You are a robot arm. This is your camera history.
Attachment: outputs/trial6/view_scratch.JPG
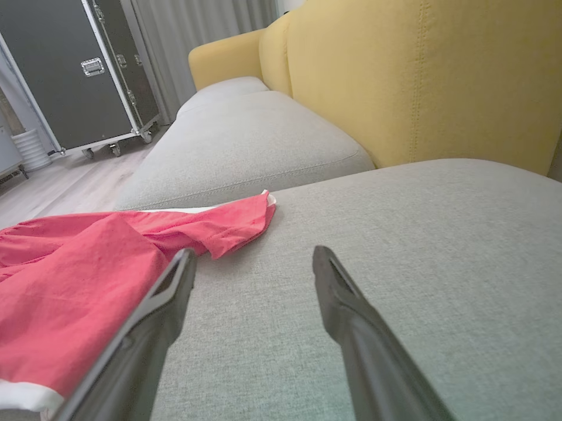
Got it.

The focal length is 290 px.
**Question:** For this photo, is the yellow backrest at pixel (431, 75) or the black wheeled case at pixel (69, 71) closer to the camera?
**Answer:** yellow backrest

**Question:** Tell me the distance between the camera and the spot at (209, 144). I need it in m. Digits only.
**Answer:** 0.69

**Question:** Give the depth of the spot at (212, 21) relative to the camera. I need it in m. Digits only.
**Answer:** 3.07

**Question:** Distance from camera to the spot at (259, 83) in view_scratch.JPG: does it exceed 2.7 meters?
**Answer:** no

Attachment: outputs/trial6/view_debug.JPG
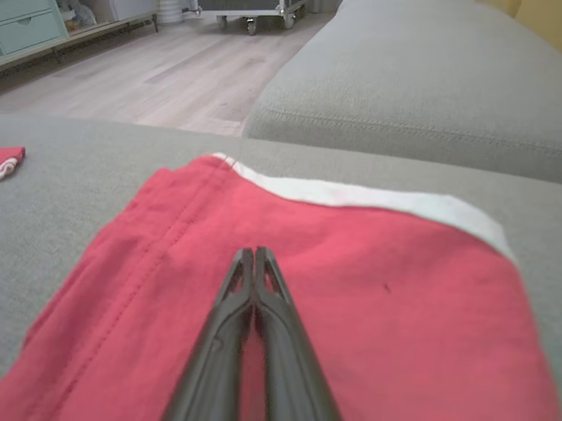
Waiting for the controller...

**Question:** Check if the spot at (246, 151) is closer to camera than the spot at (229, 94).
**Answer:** yes

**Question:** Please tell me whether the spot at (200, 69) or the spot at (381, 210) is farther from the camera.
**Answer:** spot at (200, 69)

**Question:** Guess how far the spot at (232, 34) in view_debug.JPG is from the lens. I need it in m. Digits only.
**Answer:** 2.35

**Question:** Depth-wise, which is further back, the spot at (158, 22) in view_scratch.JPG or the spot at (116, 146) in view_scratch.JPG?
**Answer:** spot at (158, 22) in view_scratch.JPG

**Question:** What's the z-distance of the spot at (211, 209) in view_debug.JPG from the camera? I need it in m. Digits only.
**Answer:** 0.12

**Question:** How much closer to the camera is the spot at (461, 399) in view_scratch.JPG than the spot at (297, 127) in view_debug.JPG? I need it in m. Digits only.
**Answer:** 0.28

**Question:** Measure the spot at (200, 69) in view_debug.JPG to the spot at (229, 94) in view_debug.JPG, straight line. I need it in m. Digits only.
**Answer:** 0.45

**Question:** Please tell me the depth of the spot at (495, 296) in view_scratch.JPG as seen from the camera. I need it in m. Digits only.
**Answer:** 0.19

